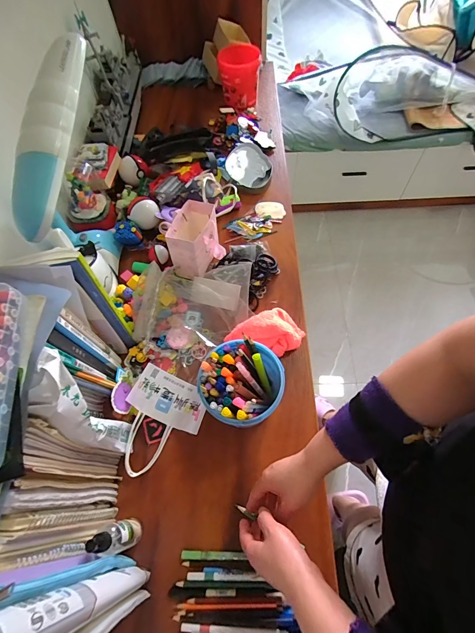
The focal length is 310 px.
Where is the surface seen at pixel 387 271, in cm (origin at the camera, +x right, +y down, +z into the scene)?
(106.0, -32.0, 222.9)

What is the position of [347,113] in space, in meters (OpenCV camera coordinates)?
(0.476, -0.876, 1.356)

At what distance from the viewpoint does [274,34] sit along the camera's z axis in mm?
1860

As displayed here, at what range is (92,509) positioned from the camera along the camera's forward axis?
1.514ft

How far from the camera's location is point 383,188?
167.0 centimetres

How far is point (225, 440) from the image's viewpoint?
55.7 cm

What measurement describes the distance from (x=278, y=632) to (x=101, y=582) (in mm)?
252

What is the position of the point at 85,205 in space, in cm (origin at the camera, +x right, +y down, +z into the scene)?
(-34.6, -25.2, 71.5)

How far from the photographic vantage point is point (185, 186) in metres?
0.765

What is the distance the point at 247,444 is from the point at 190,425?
4.18 inches

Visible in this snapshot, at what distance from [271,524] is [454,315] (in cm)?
152.3

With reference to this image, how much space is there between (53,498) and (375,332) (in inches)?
56.57

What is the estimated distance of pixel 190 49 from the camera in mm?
1146

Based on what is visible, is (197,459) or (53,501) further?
(197,459)

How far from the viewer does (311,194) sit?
1724mm

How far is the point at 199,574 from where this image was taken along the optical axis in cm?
46.7

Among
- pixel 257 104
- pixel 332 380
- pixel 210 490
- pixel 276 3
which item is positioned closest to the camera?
pixel 210 490

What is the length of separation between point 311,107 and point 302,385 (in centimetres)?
142.6

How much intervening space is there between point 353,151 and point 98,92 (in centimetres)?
110.5

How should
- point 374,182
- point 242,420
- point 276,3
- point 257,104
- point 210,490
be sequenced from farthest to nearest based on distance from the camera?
1. point 276,3
2. point 374,182
3. point 257,104
4. point 210,490
5. point 242,420

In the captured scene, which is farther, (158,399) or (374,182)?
(374,182)

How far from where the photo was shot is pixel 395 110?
4.685 feet

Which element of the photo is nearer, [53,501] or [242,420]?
[53,501]
